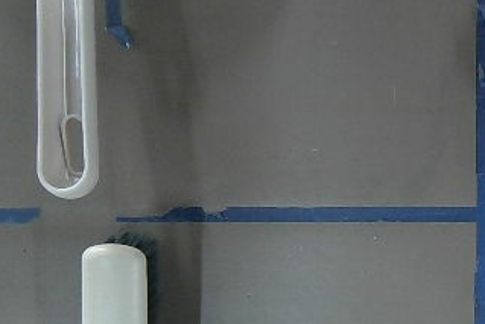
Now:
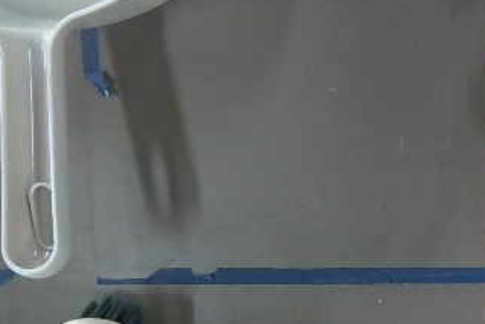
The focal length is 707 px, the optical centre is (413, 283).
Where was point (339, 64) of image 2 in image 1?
[339, 20]
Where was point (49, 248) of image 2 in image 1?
[79, 174]
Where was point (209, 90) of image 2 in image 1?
[221, 44]
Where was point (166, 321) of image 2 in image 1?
[179, 256]
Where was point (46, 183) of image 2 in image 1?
[77, 115]
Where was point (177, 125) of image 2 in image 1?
[191, 75]
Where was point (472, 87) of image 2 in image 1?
[458, 42]
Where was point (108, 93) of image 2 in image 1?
[129, 45]
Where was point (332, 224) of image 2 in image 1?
[331, 166]
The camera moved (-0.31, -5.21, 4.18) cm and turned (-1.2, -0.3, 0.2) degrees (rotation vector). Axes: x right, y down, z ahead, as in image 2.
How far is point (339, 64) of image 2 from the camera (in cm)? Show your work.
In image 1: (339, 20)
Lens distortion: small
Without the rotation = (339, 20) rotated by (1.2, 0.3, -0.2) degrees = (341, 3)
Disparity in y = 3 - 64 = -61 px
Pixels from centre = 3 - 283 = -280 px
Depth = (focal length · move down - pixels from centre · move ahead) / disparity = (707 · (-5.21) - (-280) · 4.18) / (-61) = (-3683.47 - (-1170.4)) / (-61) = -2513.07 / (-61) = 41.2 cm
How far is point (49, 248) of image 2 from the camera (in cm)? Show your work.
In image 1: (79, 174)
Lens distortion: small
Without the rotation = (79, 174) rotated by (1.2, 0.3, -0.2) degrees = (82, 160)
Disparity in y = 160 - 248 = -88 px
Pixels from centre = 160 - 283 = -123 px
Depth = (focal length · move down - pixels from centre · move ahead) / disparity = (707 · (-5.21) - (-123) · 4.18) / (-88) = (-3683.47 - (-514.14)) / (-88) = -3169.33 / (-88) = 36.0 cm
